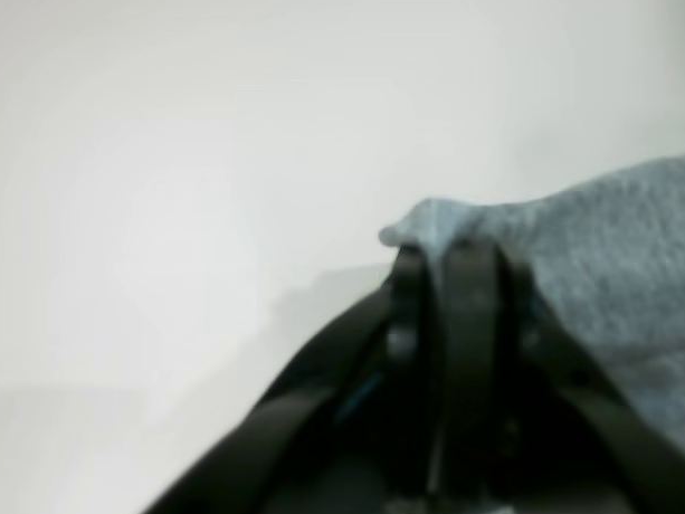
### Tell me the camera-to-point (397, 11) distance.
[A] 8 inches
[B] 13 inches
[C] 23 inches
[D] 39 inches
A

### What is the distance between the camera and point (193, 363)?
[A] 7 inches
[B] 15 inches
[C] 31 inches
A

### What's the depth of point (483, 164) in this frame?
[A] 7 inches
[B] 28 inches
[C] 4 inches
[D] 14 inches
A

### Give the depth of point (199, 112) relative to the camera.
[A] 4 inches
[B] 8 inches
B

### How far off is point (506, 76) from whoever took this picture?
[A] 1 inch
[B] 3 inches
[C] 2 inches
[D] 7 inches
D

